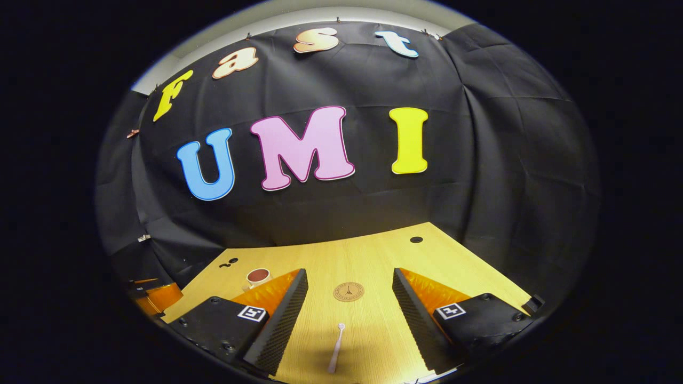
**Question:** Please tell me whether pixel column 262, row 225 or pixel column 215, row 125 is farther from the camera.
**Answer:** My answer is pixel column 262, row 225.

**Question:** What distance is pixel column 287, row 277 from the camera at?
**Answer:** Around 0.128 metres.

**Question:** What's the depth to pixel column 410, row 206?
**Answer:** It's 0.710 metres away.

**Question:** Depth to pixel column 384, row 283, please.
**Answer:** Pixel column 384, row 283 sits about 0.417 metres away.

